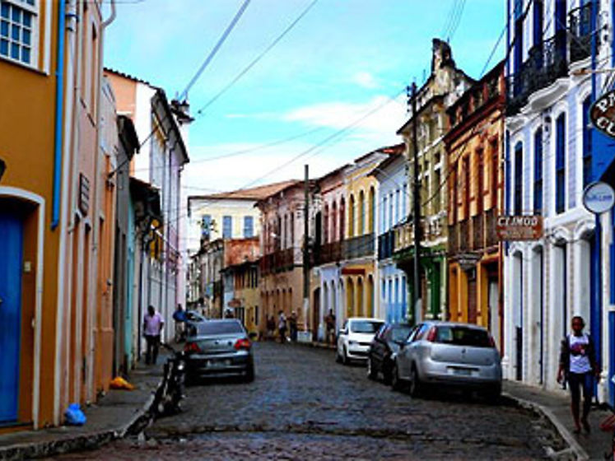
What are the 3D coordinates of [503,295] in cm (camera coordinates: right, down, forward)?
(494, 165, 2913)

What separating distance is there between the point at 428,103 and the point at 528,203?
520 inches

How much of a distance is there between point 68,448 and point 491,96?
2030cm

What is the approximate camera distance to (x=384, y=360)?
26614 mm

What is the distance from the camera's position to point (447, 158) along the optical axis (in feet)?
123

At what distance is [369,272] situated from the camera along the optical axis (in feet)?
171

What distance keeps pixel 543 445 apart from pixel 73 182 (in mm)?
7213

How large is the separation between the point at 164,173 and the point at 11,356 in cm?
3168

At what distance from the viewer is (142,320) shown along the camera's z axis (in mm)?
37098

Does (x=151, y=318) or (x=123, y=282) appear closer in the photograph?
(x=123, y=282)

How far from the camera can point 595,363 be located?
16607mm

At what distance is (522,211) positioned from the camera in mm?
27243

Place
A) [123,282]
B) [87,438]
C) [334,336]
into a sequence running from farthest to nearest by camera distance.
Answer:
[334,336], [123,282], [87,438]

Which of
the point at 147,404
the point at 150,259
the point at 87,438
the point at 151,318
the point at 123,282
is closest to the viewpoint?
the point at 87,438

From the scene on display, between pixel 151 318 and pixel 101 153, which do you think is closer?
pixel 101 153

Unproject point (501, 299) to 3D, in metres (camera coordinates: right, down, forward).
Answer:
(4.95, 1.75, 29.44)

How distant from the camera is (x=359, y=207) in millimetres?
53951

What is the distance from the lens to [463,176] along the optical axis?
1362 inches

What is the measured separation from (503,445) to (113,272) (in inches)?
442

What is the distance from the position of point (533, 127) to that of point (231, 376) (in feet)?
29.6

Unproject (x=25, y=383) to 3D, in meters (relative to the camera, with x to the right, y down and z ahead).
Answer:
(-3.50, 1.90, 14.24)

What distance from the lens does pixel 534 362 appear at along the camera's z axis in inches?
1034

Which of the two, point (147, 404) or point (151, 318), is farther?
point (151, 318)
